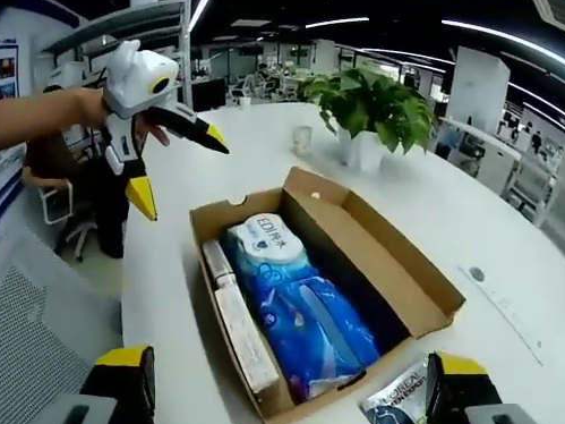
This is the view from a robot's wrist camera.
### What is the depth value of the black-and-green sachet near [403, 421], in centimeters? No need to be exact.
It's 16 centimetres away.

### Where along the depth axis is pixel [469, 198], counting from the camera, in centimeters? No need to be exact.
It's roughly 61 centimetres from the lens.

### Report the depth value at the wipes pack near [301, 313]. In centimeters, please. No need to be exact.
Depth: 24 centimetres.

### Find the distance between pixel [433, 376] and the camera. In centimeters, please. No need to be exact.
I'd say 7 centimetres.

